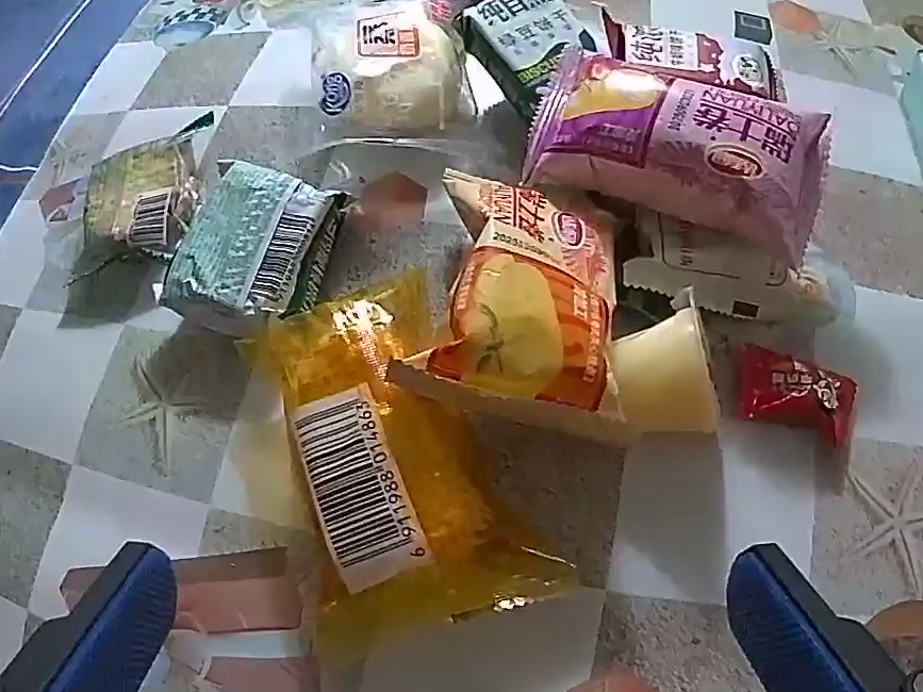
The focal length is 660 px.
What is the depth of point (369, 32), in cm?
24.0
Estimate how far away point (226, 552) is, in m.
0.201
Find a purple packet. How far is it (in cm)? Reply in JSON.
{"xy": [683, 152], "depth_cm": 18.2}
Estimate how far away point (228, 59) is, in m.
0.309
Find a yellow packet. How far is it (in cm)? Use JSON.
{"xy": [386, 470], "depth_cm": 16.7}
